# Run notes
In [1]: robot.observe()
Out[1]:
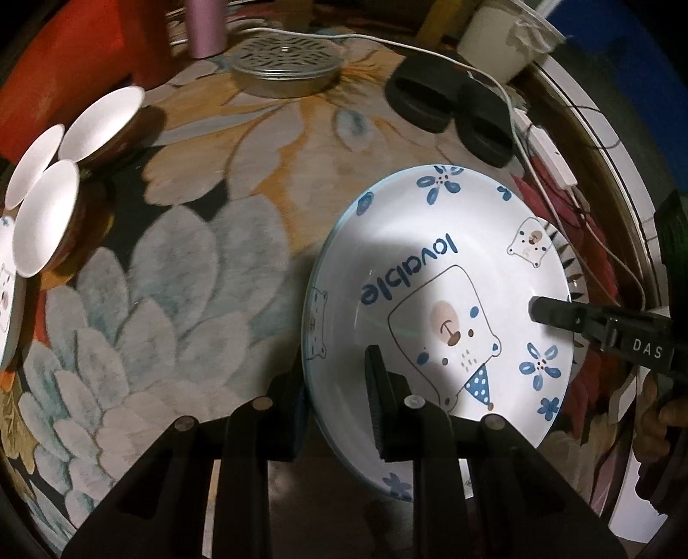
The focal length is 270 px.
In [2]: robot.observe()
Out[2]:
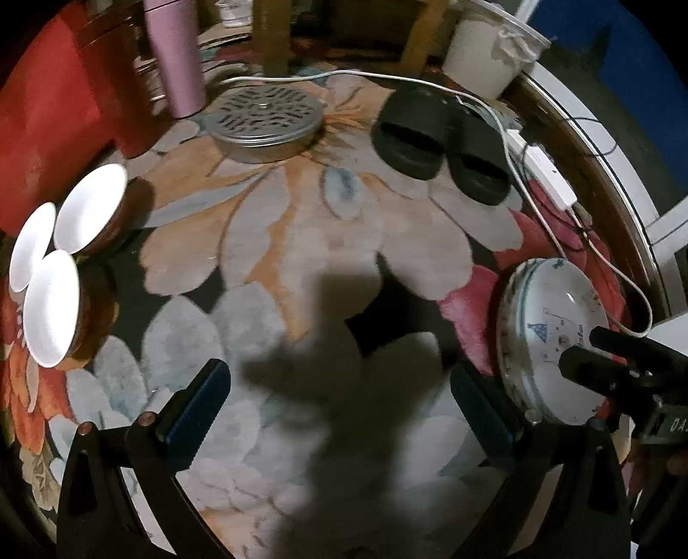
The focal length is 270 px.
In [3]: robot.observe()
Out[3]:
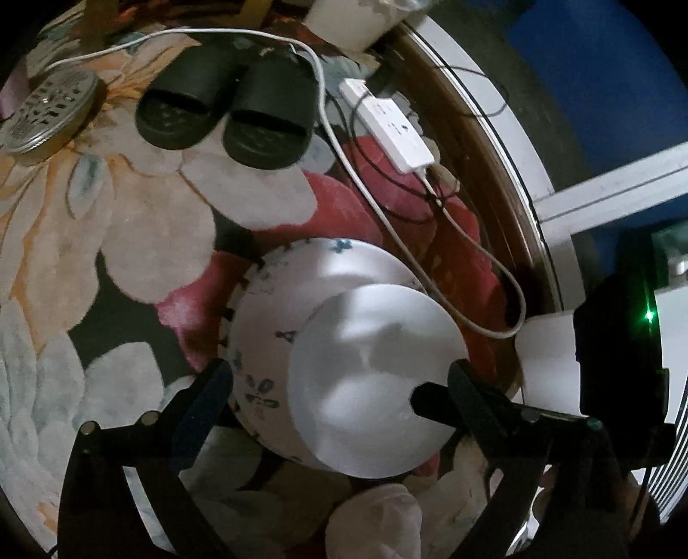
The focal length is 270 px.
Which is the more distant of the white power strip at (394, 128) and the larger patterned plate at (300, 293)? The white power strip
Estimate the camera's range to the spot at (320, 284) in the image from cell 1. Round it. Approx. 11 cm
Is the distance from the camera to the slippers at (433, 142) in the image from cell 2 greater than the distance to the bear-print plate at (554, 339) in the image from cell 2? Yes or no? Yes
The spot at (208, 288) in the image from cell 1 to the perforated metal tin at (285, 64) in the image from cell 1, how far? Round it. Approx. 25 cm
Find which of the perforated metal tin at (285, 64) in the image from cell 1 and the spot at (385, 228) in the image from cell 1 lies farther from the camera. The perforated metal tin at (285, 64) in the image from cell 1
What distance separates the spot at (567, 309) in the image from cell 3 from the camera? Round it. Approx. 41 cm
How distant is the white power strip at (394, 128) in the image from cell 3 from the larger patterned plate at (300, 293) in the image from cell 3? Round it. Approx. 30 cm
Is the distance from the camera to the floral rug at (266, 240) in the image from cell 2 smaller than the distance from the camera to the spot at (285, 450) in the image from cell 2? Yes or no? No
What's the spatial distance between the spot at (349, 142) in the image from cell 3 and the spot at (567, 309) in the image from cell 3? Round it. Approx. 53 cm
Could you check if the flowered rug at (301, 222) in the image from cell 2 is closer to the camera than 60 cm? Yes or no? Yes
